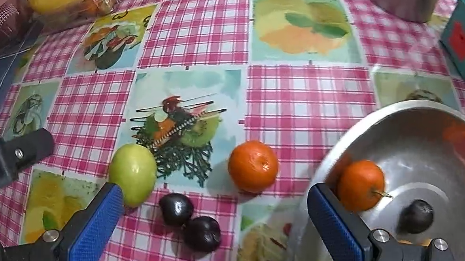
- In a horizontally flipped copy of this photo, is the green fruit at (x=132, y=170) to the left or right of the orange at (x=253, y=163)?
- right
- If the green fruit at (x=132, y=170) is going to bump into the orange at (x=253, y=163) by moving sideways, it has to move which way in the picture, right or left?
- right
